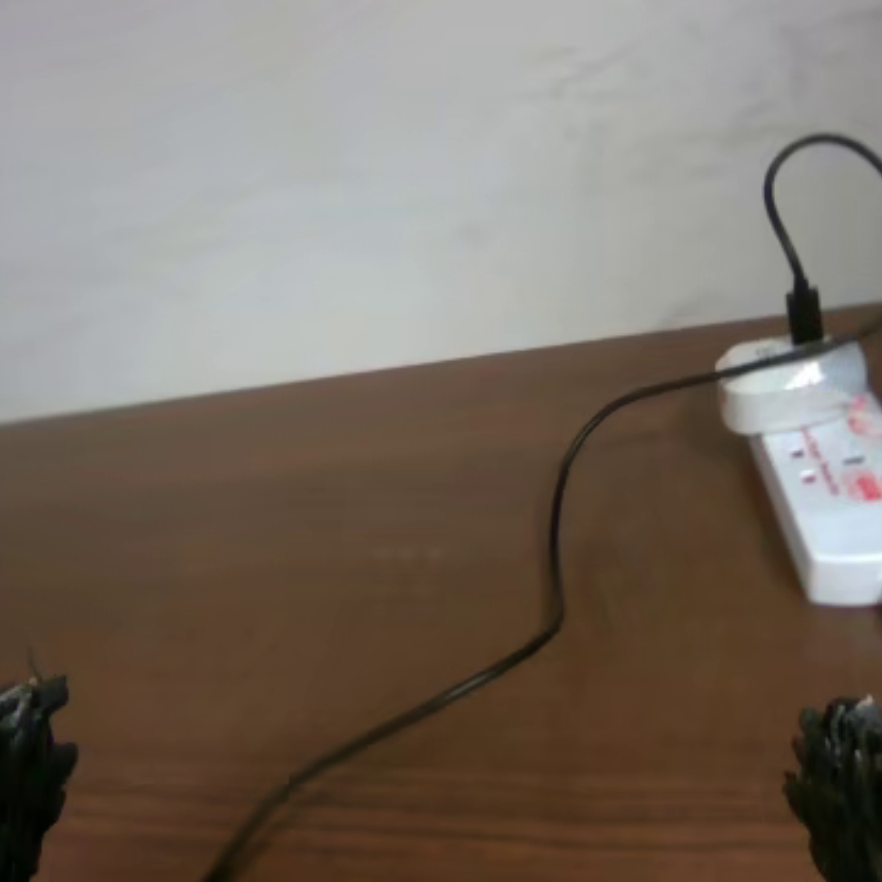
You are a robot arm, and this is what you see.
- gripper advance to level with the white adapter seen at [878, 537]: 208mm
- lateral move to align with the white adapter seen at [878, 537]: right: 179mm
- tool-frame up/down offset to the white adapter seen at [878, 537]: down: 100mm
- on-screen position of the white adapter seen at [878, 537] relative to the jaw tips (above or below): above
